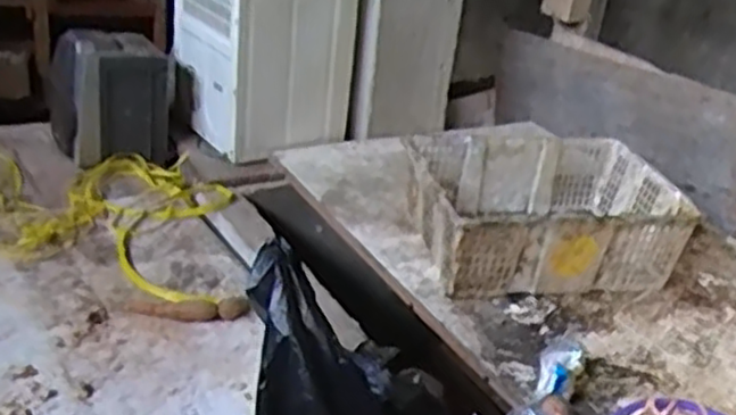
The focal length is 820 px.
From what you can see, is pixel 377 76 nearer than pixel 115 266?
No

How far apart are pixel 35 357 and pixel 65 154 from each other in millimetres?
689

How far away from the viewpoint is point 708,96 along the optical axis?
66.65 inches

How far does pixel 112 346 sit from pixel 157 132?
0.759 meters

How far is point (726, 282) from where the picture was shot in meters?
1.539

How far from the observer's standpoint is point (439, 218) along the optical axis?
4.553ft

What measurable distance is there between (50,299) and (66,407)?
0.267 metres

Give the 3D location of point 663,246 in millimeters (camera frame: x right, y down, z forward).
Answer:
(528, 69, 1449)

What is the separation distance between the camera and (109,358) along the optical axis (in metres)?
1.209

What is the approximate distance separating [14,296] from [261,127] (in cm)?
65.3

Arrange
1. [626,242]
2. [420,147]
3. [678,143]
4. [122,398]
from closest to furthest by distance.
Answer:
[122,398] → [626,242] → [420,147] → [678,143]

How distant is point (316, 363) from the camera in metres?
0.957

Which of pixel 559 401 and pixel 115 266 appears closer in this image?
pixel 559 401

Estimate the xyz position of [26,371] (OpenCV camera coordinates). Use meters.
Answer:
(-0.480, 0.231, 1.149)

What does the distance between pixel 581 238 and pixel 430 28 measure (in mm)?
769

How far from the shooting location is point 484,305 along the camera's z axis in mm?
1370

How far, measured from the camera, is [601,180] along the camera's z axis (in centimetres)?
169.9

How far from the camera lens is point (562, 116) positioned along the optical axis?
6.731ft

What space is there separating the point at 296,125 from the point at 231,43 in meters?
0.222

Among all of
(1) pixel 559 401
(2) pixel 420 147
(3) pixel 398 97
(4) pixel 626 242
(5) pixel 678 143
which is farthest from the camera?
(3) pixel 398 97

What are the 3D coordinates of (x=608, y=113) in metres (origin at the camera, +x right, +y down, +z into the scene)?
(0.566, -0.222, 1.929)

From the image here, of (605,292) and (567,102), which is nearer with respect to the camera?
(605,292)

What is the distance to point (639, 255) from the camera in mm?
1455
